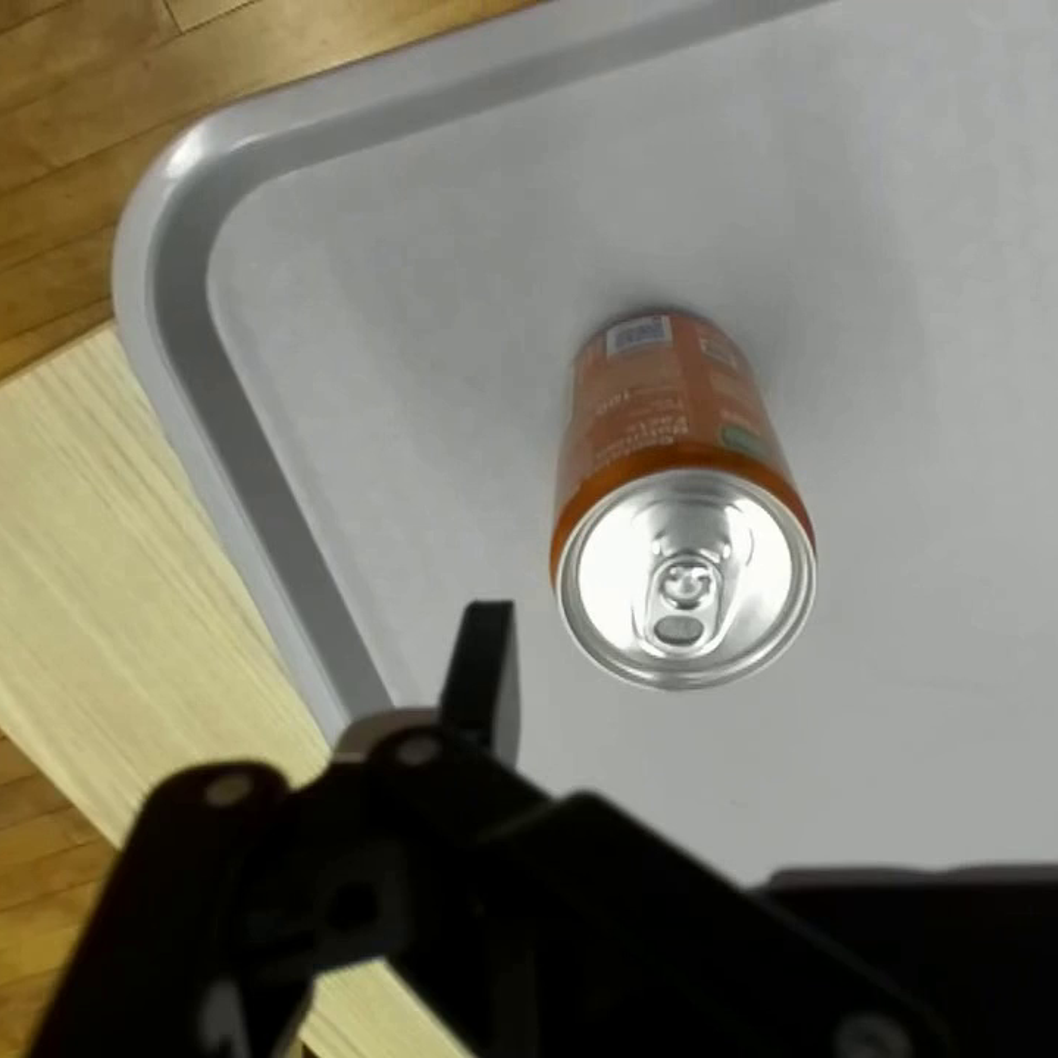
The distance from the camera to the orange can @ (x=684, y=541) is 9 inches.
